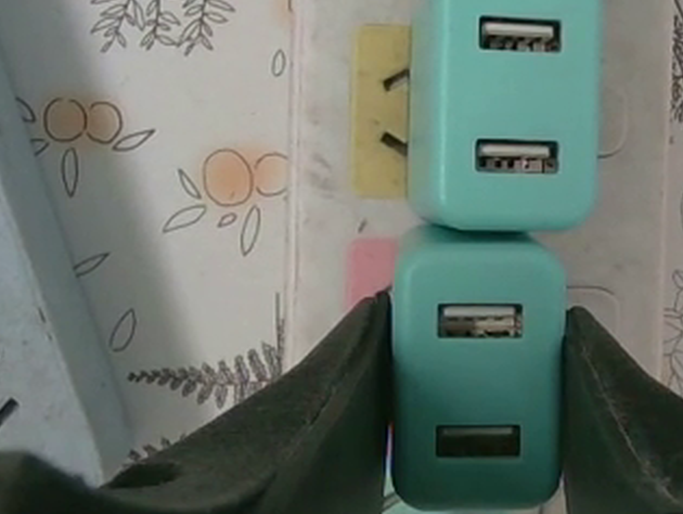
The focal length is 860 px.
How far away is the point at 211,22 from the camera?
19.7 cm

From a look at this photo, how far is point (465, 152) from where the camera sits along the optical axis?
12.3 centimetres

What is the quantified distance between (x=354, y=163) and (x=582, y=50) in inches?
2.31

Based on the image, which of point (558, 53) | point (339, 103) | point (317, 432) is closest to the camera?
point (317, 432)

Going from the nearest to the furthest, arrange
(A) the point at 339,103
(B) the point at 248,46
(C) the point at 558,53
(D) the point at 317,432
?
(D) the point at 317,432 < (C) the point at 558,53 < (A) the point at 339,103 < (B) the point at 248,46

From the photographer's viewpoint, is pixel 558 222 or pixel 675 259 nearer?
pixel 558 222

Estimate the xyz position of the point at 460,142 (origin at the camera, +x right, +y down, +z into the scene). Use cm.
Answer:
(1.7, -1.7, 12.2)

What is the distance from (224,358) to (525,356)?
95mm

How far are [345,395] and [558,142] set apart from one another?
0.049m

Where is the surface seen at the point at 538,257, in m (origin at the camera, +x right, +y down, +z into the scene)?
(0.029, 0.000, 0.123)

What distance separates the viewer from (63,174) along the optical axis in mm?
199

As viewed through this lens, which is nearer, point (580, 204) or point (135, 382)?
point (580, 204)

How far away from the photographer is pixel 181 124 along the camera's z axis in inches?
7.81

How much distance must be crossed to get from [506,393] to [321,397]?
0.115 ft

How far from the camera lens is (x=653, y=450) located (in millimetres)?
80

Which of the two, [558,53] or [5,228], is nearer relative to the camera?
[558,53]

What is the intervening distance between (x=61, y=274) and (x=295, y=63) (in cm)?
6.7

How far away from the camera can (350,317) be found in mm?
137

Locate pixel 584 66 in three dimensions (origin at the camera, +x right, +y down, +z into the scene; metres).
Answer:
(0.036, -0.028, 0.121)

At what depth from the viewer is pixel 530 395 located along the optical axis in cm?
12.4

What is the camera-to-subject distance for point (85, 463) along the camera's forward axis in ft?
0.578

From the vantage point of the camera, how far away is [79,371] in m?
0.180
